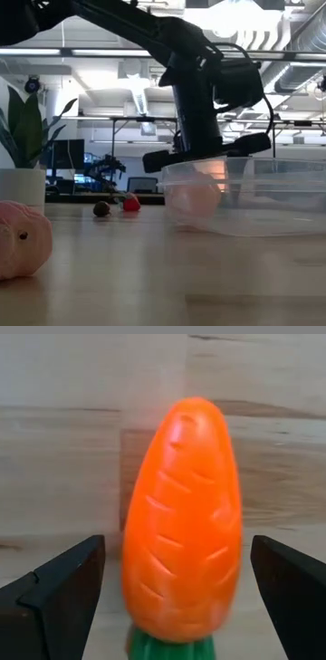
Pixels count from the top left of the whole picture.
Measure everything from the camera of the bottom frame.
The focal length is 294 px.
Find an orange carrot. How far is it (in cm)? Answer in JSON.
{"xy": [181, 519], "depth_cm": 7.8}
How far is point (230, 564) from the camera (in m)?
0.082
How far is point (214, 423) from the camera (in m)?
0.078
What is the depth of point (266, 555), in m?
0.096
